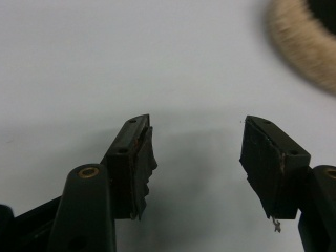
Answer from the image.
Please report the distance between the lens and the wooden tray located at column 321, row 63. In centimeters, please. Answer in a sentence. The photo places the wooden tray located at column 321, row 63 at a depth of 16.2 cm.
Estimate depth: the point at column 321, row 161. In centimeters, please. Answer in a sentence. The point at column 321, row 161 appears at a camera distance of 14.3 cm.
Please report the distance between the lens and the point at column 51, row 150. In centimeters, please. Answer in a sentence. From where the picture was taken, the point at column 51, row 150 is about 11.5 cm away.
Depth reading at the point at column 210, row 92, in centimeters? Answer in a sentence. The point at column 210, row 92 appears at a camera distance of 15.2 cm.
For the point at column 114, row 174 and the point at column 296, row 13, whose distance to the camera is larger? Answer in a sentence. From the camera's viewpoint, the farther of the point at column 114, row 174 and the point at column 296, row 13 is the point at column 296, row 13.
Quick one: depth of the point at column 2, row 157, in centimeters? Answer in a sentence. From the viewpoint of this photo, the point at column 2, row 157 is 11.0 cm away.
